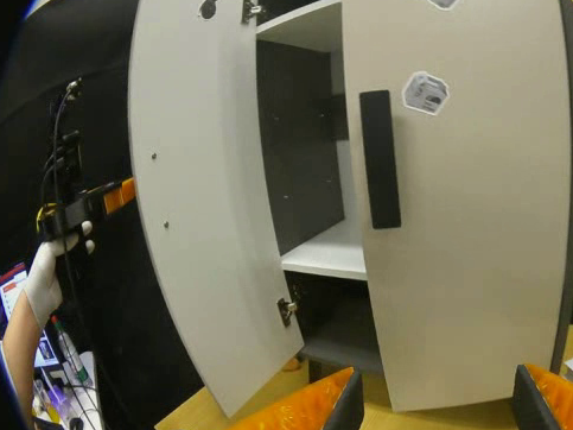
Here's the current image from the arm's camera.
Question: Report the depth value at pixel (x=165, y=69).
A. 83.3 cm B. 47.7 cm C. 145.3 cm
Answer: B

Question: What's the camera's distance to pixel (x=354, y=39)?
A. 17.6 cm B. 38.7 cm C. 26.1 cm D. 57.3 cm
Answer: B

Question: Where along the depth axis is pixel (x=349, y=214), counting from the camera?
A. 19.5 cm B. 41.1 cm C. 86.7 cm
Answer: C

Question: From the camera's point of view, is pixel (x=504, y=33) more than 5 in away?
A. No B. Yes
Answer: B

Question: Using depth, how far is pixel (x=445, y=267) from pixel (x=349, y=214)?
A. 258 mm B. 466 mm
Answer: B

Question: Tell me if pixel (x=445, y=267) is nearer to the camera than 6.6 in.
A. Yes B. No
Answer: B

